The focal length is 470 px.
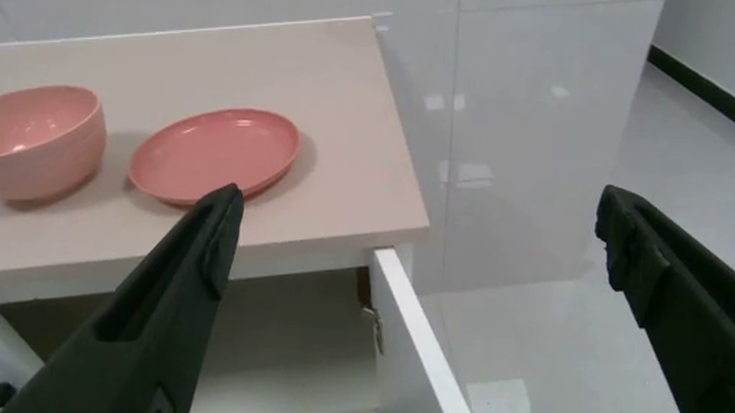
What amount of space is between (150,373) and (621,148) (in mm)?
1822

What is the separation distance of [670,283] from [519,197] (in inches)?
43.34

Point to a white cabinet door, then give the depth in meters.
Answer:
[429,370], 0.321 meters

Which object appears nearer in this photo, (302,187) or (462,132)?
(302,187)

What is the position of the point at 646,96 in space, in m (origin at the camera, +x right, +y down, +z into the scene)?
(1.119, -0.445, 1.823)

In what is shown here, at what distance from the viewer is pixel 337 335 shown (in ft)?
2.394

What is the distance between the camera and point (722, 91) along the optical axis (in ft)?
5.691

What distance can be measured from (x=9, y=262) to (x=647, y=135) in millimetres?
1863

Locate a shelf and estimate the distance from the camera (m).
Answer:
[277,370], 0.698 m

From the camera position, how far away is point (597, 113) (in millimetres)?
1003

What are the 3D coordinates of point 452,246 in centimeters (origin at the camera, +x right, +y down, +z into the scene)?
(22.5, 10.6, 123.8)

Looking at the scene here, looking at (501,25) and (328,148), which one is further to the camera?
(501,25)

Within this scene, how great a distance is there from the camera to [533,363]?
108.0 centimetres

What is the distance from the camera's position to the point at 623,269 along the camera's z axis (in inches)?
4.27

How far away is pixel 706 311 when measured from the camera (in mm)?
78

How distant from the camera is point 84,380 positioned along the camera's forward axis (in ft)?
0.219

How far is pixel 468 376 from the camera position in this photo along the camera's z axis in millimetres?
1075

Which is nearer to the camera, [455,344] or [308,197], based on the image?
[308,197]

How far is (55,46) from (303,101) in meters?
0.512
